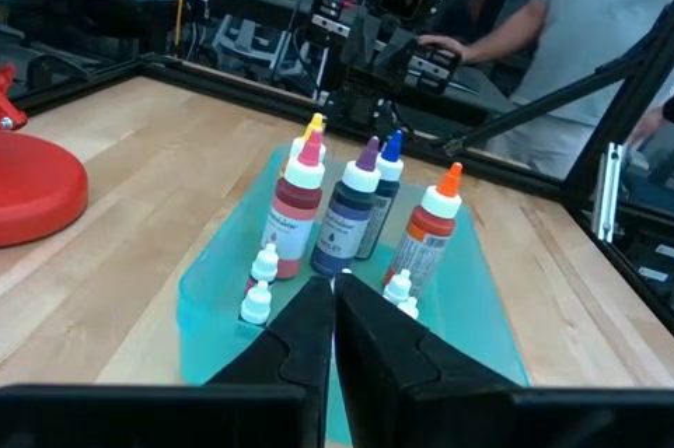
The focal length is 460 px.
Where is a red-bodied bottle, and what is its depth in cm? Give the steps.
Position in the image: (293, 207)
Edge pixels: (274, 197), (316, 210)
Apparent size = √((316 - 274)² + (210 - 197)²) = 44 px
Actual size ≈ 3.3 cm
Distance = focal length × actual size / apparent size = 460 × 3.3 / 44 = 34.5 cm
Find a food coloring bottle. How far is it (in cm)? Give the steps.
Position in the image: (352, 200)
Edge pixels: (330, 199), (368, 212)
Apparent size = √((368 - 330)² + (212 - 199)²) = 40 px
Actual size ≈ 3.2 cm
Distance = focal length × actual size / apparent size = 460 × 3.2 / 40 = 36.8 cm
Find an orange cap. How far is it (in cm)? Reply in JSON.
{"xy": [449, 184], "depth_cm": 34.0}
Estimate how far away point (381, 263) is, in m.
0.427
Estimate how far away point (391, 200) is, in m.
0.390
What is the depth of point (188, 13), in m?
1.122
